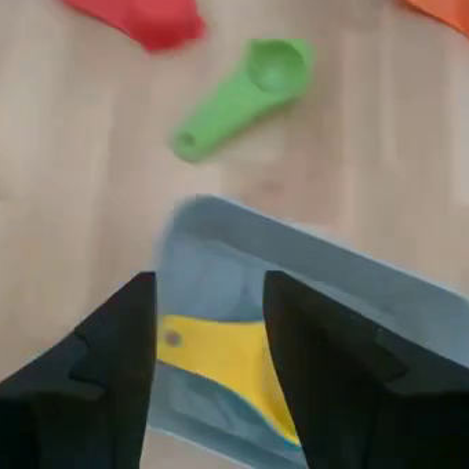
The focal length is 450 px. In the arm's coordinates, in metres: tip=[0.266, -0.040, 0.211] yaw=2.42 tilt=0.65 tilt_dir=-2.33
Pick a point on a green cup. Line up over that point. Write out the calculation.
Green cup: pixel (266, 83)
Going straight down, the gripper lands at: (185, 330)
Offset right in the picture: about 0.068 m
Offset up in the picture: about 0.195 m
Picture right, in the arm's axes = (cos(yaw), sin(yaw)) = (cos(2.42), sin(2.42)) = (-0.751, 0.661)
Picture up, in the arm's axes = (-sin(yaw), cos(yaw)) = (-0.661, -0.751)
Move = offset right * picture right + offset up * picture up = 0.068 * (-0.751, 0.661) + 0.195 * (-0.661, -0.751) = (-0.180, -0.101) m
New position = tip + move = (0.266, -0.040) + (-0.180, -0.101) = (0.086, -0.141) m
Distance to move = sqrt((-0.180)^2 + (-0.101)^2) = 0.206 m
Lined up to begin with (within 0.02 m)? 0.206 >= 0.02, so no
